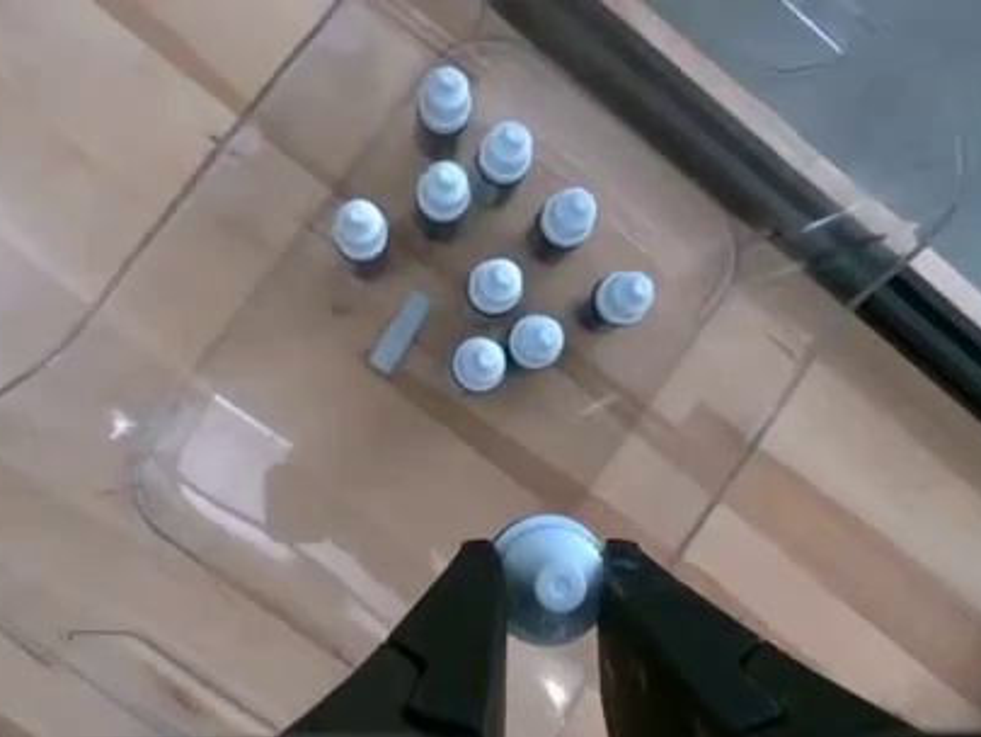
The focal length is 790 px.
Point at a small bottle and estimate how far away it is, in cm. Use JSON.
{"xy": [444, 100], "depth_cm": 25.7}
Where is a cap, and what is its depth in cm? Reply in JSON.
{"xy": [507, 141], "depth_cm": 25.8}
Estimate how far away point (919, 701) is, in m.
0.33
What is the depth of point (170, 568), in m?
0.28
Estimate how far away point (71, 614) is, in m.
0.28
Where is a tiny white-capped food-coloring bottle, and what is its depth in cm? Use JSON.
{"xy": [357, 221], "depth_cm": 25.4}
